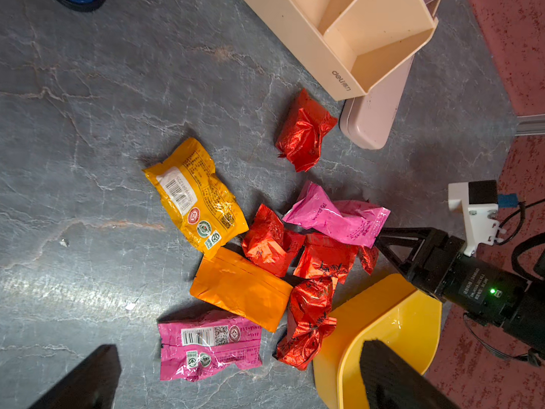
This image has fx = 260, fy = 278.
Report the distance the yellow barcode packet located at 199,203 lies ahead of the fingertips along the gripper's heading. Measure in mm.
149 mm
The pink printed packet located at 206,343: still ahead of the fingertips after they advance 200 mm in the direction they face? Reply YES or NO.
NO
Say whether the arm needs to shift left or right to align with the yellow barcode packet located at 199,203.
left
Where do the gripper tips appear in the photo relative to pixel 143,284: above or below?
below
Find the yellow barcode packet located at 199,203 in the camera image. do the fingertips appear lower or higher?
lower
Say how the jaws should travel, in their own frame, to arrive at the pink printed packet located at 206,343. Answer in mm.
33 mm to the left, 135 mm down and 106 mm forward
